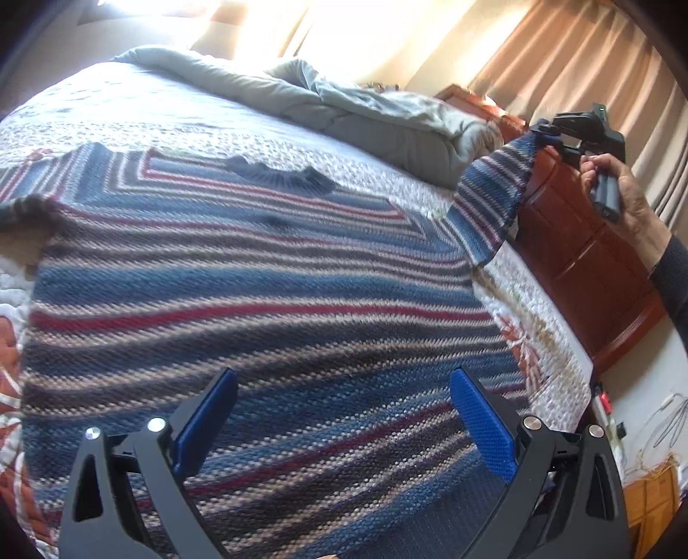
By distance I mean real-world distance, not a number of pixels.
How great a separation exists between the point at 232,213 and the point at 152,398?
182 mm

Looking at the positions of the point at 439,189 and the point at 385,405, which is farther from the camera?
the point at 439,189

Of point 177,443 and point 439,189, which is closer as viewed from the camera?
point 177,443

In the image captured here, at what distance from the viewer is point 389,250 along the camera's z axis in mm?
316

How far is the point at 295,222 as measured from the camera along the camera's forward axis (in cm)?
26.7

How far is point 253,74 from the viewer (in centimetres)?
62.3

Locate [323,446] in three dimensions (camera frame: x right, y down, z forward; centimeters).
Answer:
(-1.2, 8.7, 13.2)

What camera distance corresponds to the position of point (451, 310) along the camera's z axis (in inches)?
11.30

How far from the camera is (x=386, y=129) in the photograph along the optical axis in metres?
0.669

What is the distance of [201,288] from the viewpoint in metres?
0.155

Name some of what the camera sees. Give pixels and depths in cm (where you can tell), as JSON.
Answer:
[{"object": "sleeve", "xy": [495, 197]}, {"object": "bunched grey duvet", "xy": [365, 111], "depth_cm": 63.9}, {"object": "dark red wooden headboard", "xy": [581, 258]}]

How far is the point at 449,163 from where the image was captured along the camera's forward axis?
718 mm

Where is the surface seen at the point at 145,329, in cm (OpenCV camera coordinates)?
(-11.2, 2.1, 11.8)

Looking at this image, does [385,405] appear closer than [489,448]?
No

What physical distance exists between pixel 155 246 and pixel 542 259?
113.6cm

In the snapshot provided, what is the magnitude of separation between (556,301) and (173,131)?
123.3 centimetres

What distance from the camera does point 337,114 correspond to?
0.645m

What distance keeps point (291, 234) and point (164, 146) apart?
0.276 metres
